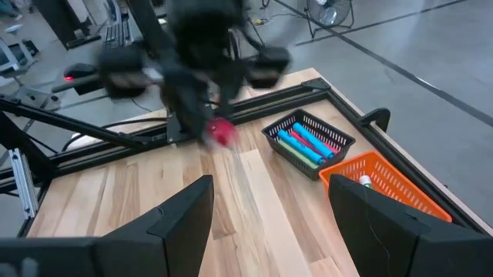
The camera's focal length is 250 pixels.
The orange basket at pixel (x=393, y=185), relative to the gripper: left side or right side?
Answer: right
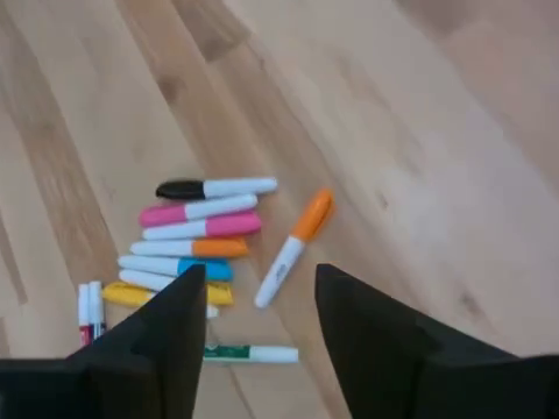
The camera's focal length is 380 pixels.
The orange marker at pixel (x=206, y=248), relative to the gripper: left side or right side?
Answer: left
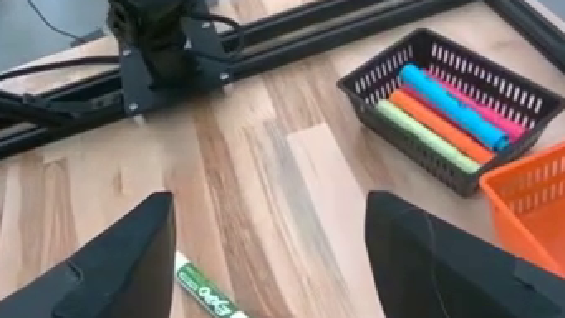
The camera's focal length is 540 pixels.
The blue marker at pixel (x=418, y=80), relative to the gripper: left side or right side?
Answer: right
